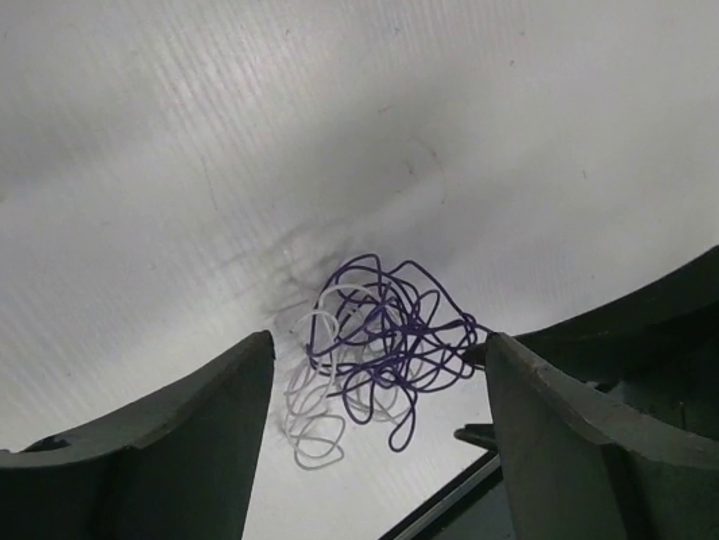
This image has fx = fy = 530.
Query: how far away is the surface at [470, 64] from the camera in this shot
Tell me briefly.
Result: Maybe 280 mm.
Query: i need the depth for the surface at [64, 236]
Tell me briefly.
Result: Somewhere near 214 mm.
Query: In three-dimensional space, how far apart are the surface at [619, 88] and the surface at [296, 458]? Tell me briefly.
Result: Close to 311 mm.
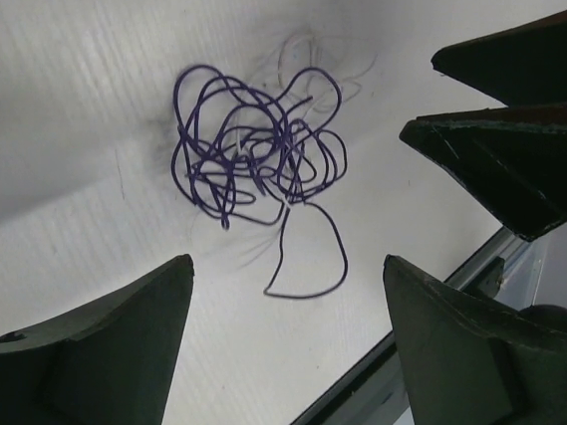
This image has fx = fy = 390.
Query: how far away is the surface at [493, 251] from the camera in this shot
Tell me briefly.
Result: Maybe 543 mm.
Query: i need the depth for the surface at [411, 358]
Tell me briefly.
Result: Somewhere near 118 mm.
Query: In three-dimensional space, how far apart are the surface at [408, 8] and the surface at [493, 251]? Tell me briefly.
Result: Close to 396 mm.
